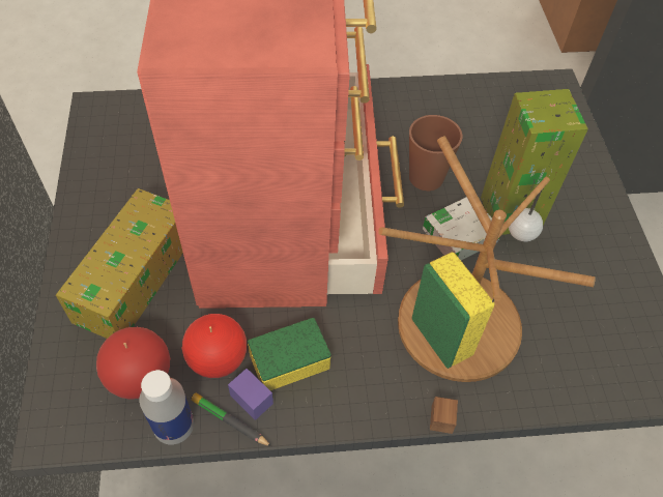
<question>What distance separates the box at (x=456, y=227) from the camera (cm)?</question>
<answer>96.0</answer>
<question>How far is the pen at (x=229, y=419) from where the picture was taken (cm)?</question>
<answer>81.3</answer>
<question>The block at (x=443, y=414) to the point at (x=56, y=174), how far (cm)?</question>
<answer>168.4</answer>
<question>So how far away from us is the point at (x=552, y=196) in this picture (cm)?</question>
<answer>93.2</answer>
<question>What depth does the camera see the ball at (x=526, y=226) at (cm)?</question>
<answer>81.6</answer>
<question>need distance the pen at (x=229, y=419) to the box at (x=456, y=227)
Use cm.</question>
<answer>39.9</answer>
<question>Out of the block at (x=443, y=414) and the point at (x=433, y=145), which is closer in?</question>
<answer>block at (x=443, y=414)</answer>
